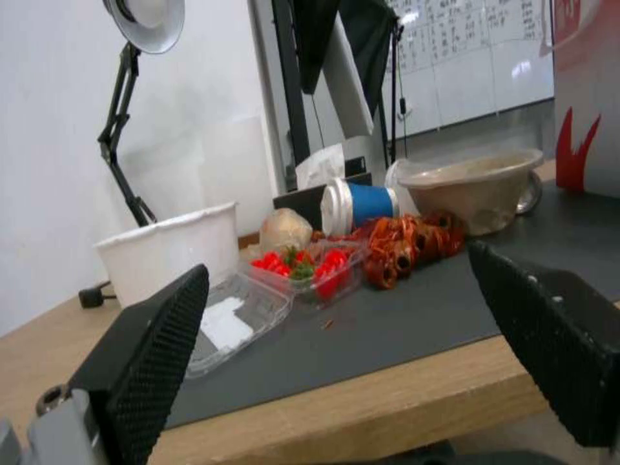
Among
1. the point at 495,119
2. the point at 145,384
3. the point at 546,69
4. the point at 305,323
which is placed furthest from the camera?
the point at 495,119

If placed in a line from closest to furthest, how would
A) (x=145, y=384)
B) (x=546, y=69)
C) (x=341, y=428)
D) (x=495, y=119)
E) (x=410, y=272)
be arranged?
(x=145, y=384) → (x=341, y=428) → (x=410, y=272) → (x=546, y=69) → (x=495, y=119)

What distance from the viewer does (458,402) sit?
174 millimetres

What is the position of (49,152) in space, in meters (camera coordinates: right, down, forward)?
(-0.659, -0.161, 0.774)

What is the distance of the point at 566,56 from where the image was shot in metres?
0.45

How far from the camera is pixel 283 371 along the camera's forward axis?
23.3 centimetres

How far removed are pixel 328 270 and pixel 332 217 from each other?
198mm

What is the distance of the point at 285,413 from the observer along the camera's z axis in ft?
0.64

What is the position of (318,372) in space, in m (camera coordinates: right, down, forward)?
(0.004, 0.071, 0.223)

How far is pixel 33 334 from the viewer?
1.690ft

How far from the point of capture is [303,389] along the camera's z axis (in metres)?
0.21

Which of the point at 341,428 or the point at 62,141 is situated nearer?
the point at 341,428

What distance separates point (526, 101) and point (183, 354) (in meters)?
3.22

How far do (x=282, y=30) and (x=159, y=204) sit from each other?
0.50 metres

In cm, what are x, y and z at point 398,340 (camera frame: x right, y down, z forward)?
(6.4, 5.7, 23.4)

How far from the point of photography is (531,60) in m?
2.57

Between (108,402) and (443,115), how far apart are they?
9.411 ft

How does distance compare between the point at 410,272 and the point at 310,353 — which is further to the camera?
the point at 410,272

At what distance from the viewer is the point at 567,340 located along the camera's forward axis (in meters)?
0.07

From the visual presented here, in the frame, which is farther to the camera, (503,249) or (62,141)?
(62,141)

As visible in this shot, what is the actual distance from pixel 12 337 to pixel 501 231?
0.78 meters

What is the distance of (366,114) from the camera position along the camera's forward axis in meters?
1.28

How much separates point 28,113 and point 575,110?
1.12 m
